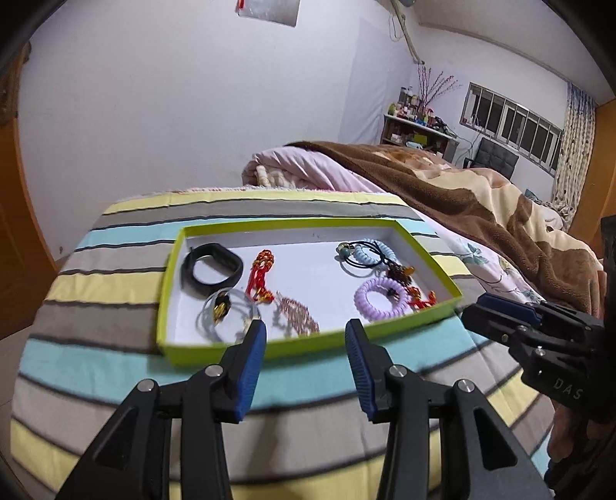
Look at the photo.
> How far into the scene is the point at (156, 135), counting from the camera?
Options: 56.1 centimeters | 37.3 centimeters | 126.9 centimeters | 84.3 centimeters
84.3 centimeters
> Need the closer of the point at (189, 169) and the point at (304, 106) to the camera.
Options: the point at (189, 169) | the point at (304, 106)
the point at (189, 169)
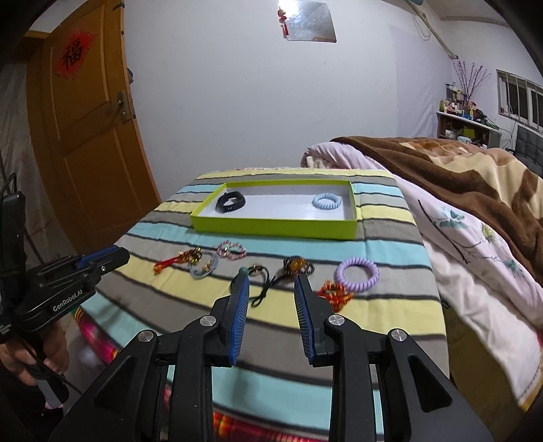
> How far into the scene is the point at (350, 131), counting from the camera?
Options: 144.5 centimeters | 258.7 centimeters
144.5 centimeters
> Need the closer of the point at (357, 298) and the point at (176, 339) to the camera.
Options: the point at (357, 298) | the point at (176, 339)
the point at (176, 339)
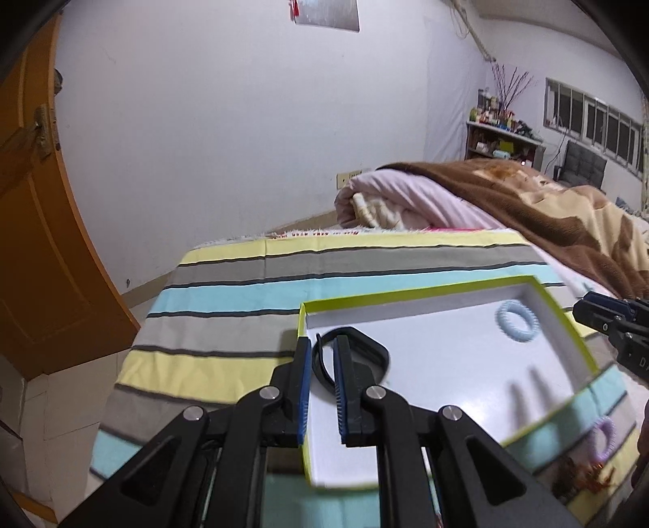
> How far into the scene is the point at (112, 321), counting from the camera?
Options: 68.3 centimeters | 39.0 centimeters | 22.2 centimeters
68.3 centimeters
> Need the closer of the point at (201, 293) and the point at (129, 383) to the camera.
Options: the point at (201, 293) | the point at (129, 383)
the point at (129, 383)
